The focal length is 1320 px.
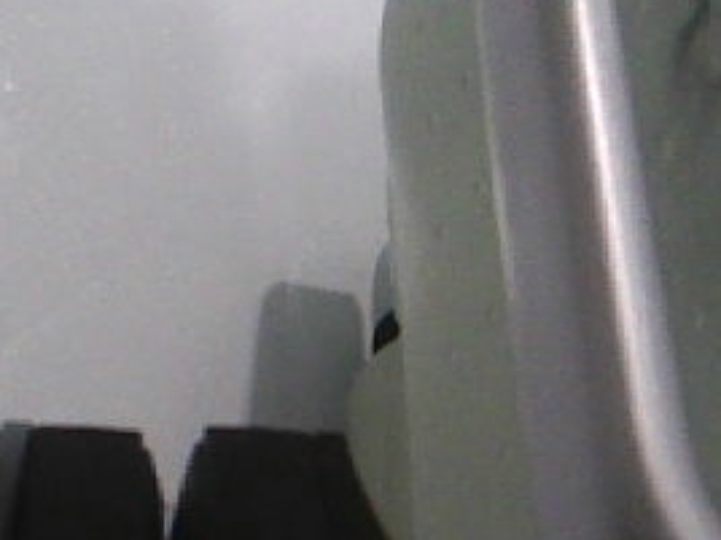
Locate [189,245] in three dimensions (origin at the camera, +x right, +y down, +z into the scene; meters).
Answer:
(-0.052, -0.007, 0.399)

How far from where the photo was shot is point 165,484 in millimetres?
363

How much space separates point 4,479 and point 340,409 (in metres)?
0.30

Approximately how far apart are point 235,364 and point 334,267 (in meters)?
0.05

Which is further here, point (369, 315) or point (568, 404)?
point (369, 315)

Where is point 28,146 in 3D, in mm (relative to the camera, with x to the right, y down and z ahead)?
(-99, -37, 386)

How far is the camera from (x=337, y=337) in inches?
16.18

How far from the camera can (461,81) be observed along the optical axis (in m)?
0.26

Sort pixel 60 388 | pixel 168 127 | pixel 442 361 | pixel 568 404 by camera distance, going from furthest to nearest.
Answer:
1. pixel 168 127
2. pixel 60 388
3. pixel 442 361
4. pixel 568 404

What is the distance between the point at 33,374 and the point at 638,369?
23.7 centimetres

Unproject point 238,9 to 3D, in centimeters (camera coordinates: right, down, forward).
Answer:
(-4.1, -8.9, 44.6)

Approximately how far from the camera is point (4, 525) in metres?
0.09

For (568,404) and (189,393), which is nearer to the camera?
(568,404)

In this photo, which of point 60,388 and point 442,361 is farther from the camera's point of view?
point 60,388

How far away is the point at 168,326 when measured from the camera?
1.260ft

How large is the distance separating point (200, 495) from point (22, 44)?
0.32 meters

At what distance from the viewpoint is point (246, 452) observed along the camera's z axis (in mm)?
110

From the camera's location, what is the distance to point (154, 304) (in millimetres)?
385

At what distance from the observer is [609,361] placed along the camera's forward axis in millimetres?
154

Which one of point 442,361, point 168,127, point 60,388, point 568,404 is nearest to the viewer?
point 568,404

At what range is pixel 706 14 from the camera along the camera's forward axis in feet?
0.68

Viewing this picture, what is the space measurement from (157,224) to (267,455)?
0.29m

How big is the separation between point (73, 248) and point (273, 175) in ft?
0.25
